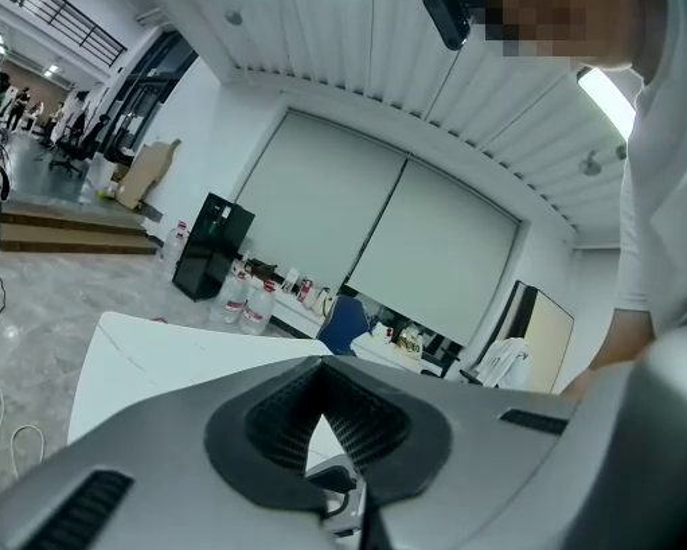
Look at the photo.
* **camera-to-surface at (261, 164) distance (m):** 2.39
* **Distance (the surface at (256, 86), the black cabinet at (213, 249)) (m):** 2.55
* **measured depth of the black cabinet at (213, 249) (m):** 1.72
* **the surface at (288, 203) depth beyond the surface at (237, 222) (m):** 0.60
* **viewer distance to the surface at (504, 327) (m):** 2.17
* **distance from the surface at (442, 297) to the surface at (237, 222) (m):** 2.58
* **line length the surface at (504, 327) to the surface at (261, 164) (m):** 3.79
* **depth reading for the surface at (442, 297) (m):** 2.51
